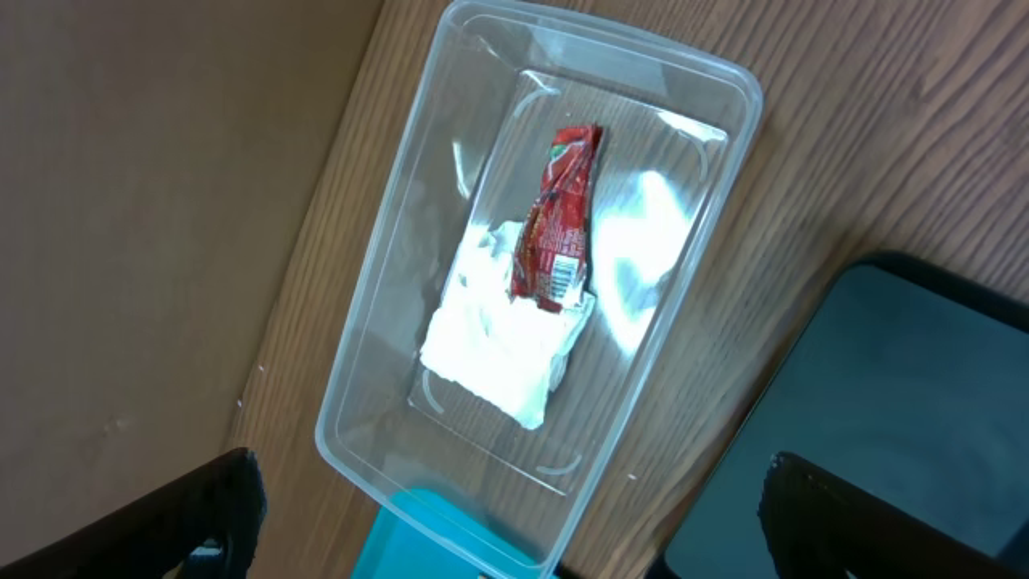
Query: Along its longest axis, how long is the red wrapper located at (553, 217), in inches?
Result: ~5.1 inches.
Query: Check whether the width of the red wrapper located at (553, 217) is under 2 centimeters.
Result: No.
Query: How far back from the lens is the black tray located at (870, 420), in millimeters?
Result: ~320 millimeters.
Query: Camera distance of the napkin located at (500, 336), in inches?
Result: ~15.2 inches.
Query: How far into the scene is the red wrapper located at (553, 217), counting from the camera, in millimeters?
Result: ~350 millimeters.
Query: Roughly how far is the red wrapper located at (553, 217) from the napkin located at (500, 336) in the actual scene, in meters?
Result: ~0.098 meters.
